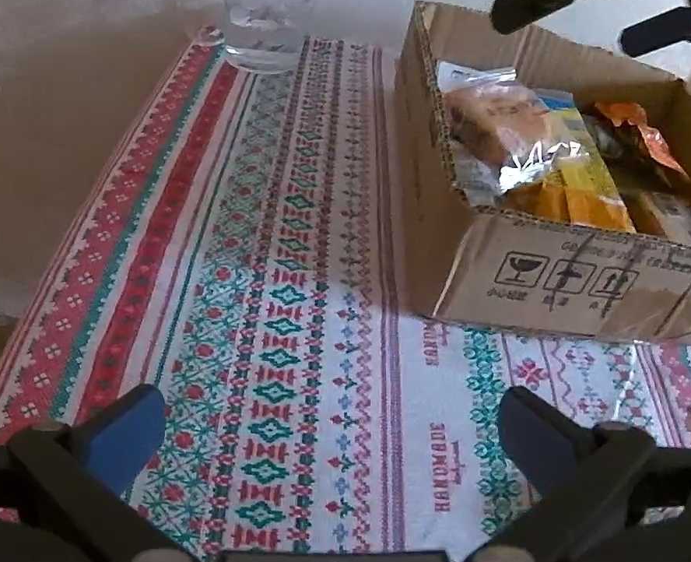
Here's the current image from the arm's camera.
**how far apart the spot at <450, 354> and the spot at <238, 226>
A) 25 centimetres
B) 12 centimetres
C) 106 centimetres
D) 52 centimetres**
B) 12 centimetres

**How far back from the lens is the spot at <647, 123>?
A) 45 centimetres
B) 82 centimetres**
A) 45 centimetres

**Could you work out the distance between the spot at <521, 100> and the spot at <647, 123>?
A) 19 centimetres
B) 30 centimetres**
A) 19 centimetres

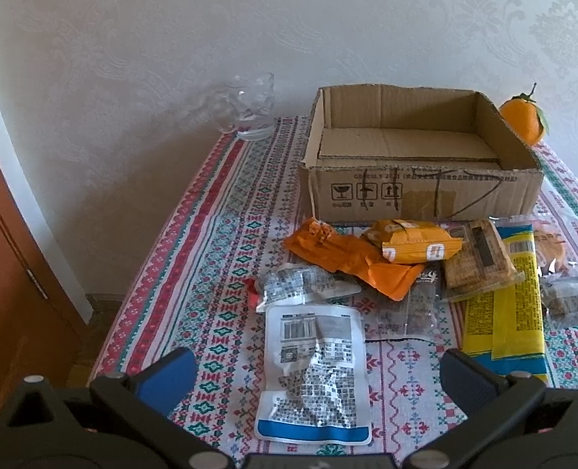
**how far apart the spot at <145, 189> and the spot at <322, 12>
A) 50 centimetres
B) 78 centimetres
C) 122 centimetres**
A) 50 centimetres

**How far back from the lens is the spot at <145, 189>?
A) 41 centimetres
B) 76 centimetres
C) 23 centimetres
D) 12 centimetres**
B) 76 centimetres

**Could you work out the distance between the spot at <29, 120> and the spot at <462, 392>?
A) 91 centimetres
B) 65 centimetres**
A) 91 centimetres

